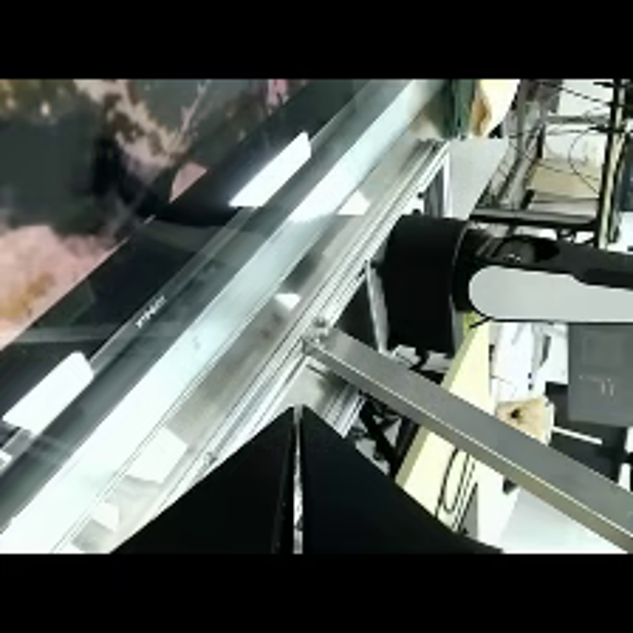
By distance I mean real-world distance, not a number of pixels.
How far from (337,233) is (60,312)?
323 mm

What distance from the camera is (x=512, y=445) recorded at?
1.459 feet

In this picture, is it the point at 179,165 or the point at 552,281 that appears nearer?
the point at 179,165

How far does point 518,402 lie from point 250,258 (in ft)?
3.41

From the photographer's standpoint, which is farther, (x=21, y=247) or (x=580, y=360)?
(x=580, y=360)

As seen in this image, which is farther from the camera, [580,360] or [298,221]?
[580,360]

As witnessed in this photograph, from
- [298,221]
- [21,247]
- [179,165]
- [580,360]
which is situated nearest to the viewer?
[21,247]

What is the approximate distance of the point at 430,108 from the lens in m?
0.78

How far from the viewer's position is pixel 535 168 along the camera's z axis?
3.93 meters

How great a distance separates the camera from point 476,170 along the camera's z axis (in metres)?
0.98

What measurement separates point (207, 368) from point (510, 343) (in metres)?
1.09

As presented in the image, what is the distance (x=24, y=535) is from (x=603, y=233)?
106.97 inches

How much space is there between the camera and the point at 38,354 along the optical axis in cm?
35.0

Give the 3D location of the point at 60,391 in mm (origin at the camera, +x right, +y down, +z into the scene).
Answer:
(-128, 35, 368)

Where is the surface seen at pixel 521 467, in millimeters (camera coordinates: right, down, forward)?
(141, 88, 424)

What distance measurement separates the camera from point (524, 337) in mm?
1572

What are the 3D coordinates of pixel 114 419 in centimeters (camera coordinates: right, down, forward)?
(-10.6, 5.4, 39.6)

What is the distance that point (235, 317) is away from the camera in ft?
1.61

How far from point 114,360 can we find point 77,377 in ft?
0.09

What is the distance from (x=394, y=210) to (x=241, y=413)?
295mm

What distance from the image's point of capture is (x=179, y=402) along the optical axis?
450 mm

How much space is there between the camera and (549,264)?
22.77 inches

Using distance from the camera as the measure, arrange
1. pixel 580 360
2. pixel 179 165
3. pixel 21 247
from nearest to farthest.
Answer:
pixel 21 247
pixel 179 165
pixel 580 360
